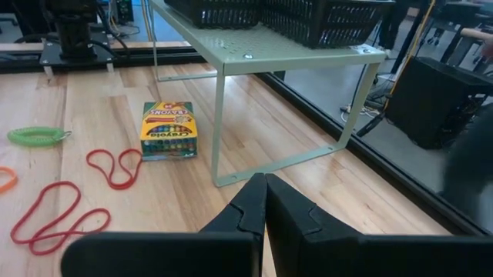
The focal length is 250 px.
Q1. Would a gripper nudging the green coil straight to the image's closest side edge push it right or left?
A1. left

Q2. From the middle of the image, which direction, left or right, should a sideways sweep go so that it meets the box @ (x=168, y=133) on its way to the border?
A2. left

